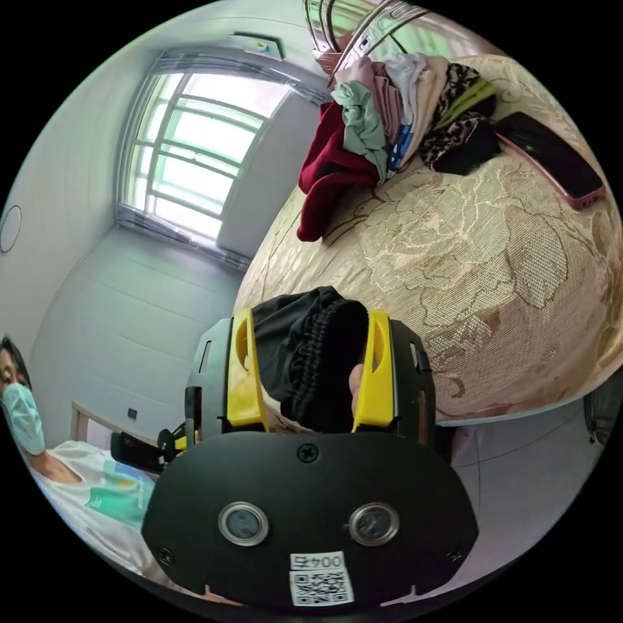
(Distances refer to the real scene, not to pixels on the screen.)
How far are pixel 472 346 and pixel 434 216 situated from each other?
0.221 meters

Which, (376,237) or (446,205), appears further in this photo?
(376,237)

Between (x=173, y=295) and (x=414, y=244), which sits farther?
(x=173, y=295)

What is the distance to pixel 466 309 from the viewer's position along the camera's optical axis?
169mm

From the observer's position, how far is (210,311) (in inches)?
123.03

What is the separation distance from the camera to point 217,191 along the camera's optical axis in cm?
260.3

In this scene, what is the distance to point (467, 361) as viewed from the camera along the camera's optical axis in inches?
6.47

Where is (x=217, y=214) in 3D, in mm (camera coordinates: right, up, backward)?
(-1881, 2017, -2962)

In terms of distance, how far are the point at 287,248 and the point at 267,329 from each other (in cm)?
56.8

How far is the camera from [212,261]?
356.2 cm

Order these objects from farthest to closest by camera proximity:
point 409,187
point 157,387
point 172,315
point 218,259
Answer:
point 218,259 > point 172,315 > point 157,387 > point 409,187

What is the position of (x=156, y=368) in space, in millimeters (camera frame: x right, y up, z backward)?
(-2429, -773, -2145)

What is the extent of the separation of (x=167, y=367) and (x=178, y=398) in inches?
19.76

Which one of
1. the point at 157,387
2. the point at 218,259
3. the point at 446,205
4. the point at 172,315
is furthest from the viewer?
the point at 218,259

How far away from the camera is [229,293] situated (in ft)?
11.549

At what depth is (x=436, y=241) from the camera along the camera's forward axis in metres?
0.229

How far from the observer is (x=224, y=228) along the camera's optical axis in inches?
119.68

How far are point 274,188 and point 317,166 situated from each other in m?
2.620

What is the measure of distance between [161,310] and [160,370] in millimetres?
1043

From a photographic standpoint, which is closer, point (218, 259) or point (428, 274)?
point (428, 274)

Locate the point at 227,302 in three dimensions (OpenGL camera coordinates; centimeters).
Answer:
(-173.2, 32.0, -342.4)

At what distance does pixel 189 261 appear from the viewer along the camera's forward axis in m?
3.221

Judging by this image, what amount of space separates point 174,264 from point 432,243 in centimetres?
419.7
